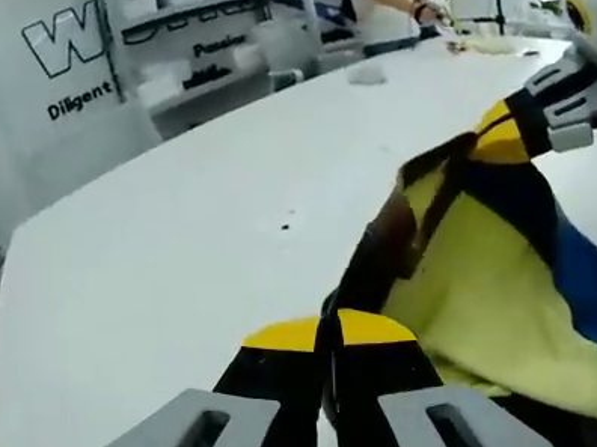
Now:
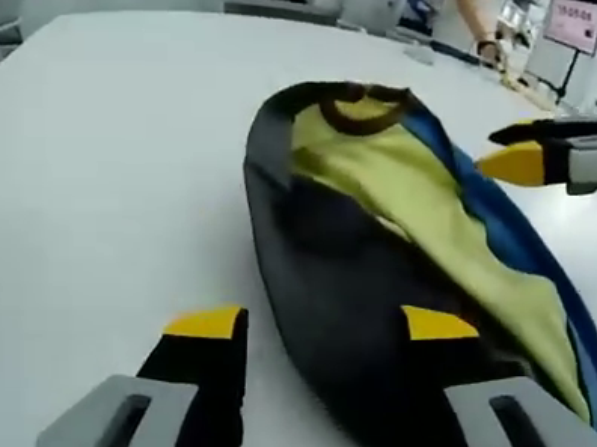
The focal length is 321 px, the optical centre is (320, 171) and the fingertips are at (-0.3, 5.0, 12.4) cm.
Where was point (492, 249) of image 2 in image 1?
[579, 329]
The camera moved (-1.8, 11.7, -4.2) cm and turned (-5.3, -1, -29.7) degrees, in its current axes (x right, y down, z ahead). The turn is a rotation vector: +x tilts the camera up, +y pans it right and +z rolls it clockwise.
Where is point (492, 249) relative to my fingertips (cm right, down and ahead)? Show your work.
In image 1: (579, 329)
Lens distortion: too large to triangulate
Depth ≈ 22.5 cm
Right of the camera ≈ 13.7 cm
Down from the camera ≈ 6.2 cm
From the fingertips = (right, down, depth) − fingertips = (13.7, 6.2, 22.5) − (-0.3, 5.0, 12.4) = (14.0, 1.2, 10.1) cm
Would the fingertips close on that exact spot? no
